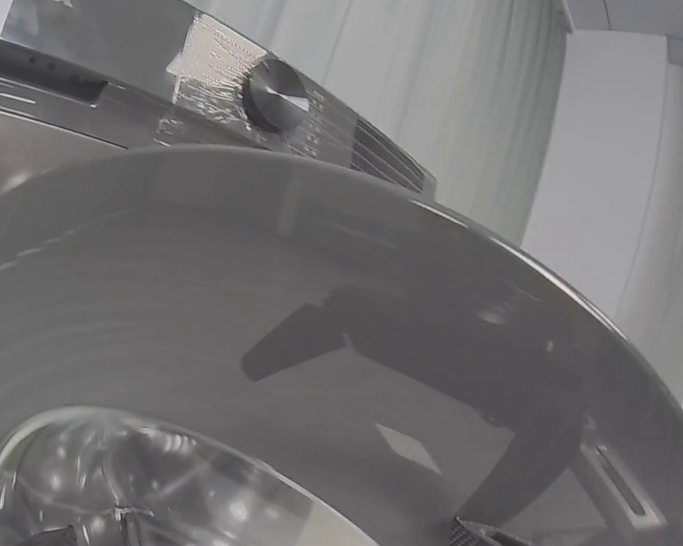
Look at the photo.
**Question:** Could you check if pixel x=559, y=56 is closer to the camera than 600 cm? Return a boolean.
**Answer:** true

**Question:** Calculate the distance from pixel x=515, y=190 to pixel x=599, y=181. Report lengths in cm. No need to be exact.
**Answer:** 67 cm

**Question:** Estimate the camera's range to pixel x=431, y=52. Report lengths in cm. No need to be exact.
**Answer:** 136 cm

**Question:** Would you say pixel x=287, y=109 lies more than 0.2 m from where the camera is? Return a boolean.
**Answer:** true

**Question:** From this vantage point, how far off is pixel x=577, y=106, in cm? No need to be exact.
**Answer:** 247 cm

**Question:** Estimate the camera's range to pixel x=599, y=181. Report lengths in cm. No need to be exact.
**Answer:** 236 cm

